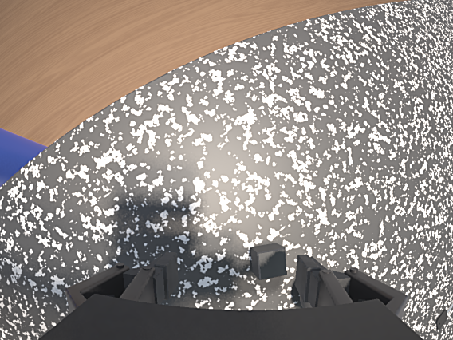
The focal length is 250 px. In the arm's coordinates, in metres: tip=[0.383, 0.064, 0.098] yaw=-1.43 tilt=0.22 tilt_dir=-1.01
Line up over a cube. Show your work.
Cube: pixel (269, 261)
Going straight down, the gripper lands at: (225, 254)
Gap right in the image ≈ 0.029 m
Gap up in the image ≈ -0.001 m
Image right, in the arm's axes = (cos(yaw), sin(yaw)) = (cos(-1.43), sin(-1.43)) = (0.140, -0.990)
Image up, in the arm's axes = (-sin(yaw), cos(yaw)) = (0.990, 0.140)
Move = gap right × image right + gap up × image up = 0.029 × (0.140, -0.990) + (-0.001) × (0.990, 0.140) = (0.003, -0.029) m
New position = tip + move = (0.383, 0.064) + (0.003, -0.029) = (0.386, 0.035) m
Length of the move = √(0.003² + (-0.029)²) = 0.029 m
Lined up before the move (within 0.02 m)? 0.029 ≥ 0.02, so no
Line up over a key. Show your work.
Key: pixel (443, 316)
Going straight down, the gripper lands at: (225, 254)
Gap right in the image ≈ 0.325 m
Gap up in the image ≈ -0.134 m
Image right, in the arm's axes = (cos(yaw), sin(yaw)) = (cos(-1.43), sin(-1.43)) = (0.140, -0.990)
Image up, in the arm's axes = (-sin(yaw), cos(yaw)) = (0.990, 0.140)
Move = gap right × image right + gap up × image up = 0.325 × (0.140, -0.990) + (-0.134) × (0.990, 0.140) = (-0.087, -0.341) m
New position = tip + move = (0.383, 0.064) + (-0.087, -0.341) = (0.296, -0.277) m
Length of the move = √((-0.087)² + (-0.341)²) = 0.352 m
Lined up before the move (within 0.02 m)? 0.352 ≥ 0.02, so no
